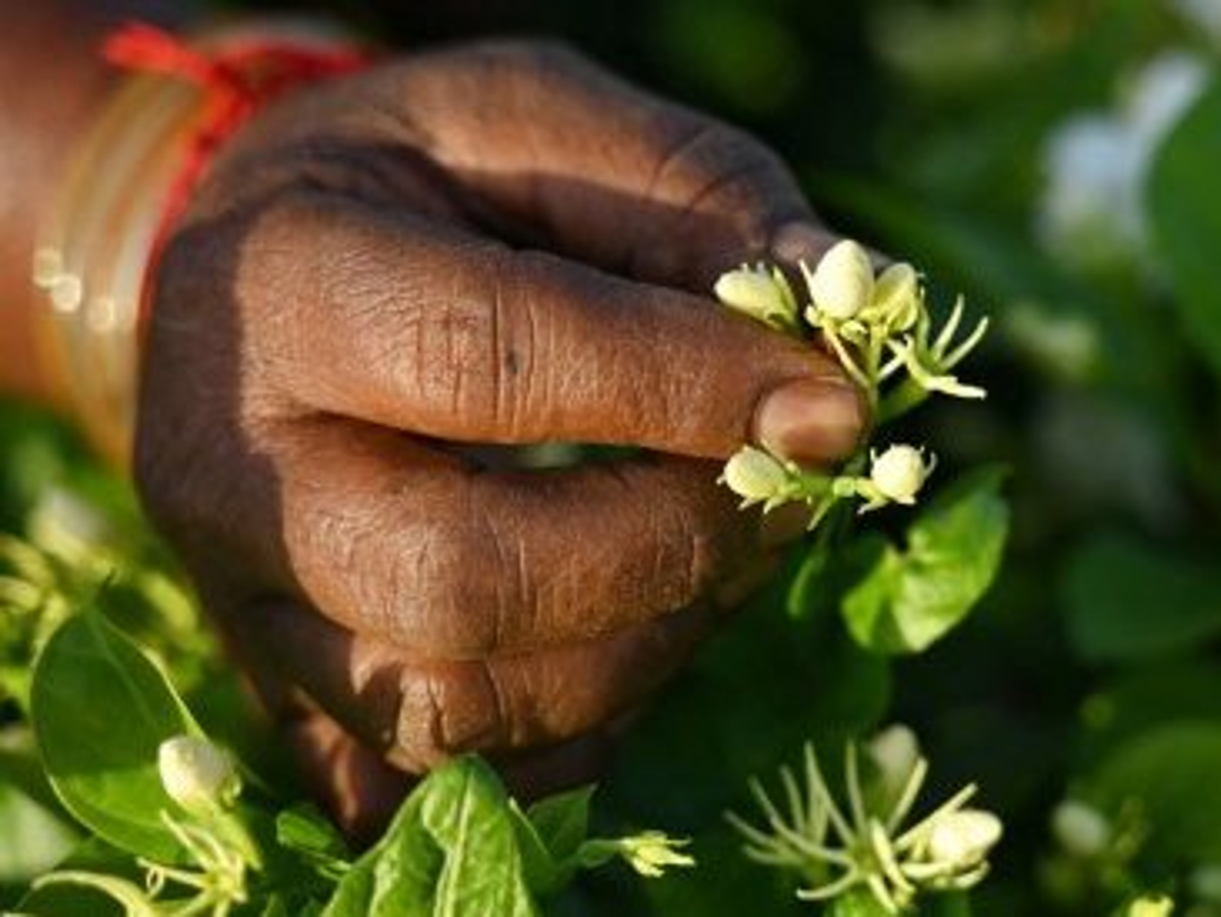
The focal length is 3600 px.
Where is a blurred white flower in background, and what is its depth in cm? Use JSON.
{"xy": [1112, 165], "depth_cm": 58.5}
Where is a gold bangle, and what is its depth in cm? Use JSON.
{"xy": [125, 235], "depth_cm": 50.3}
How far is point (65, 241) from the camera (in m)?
0.509
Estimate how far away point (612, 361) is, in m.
0.398
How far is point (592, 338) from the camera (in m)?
0.398
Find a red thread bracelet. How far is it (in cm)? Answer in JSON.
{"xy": [221, 88], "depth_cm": 49.8}
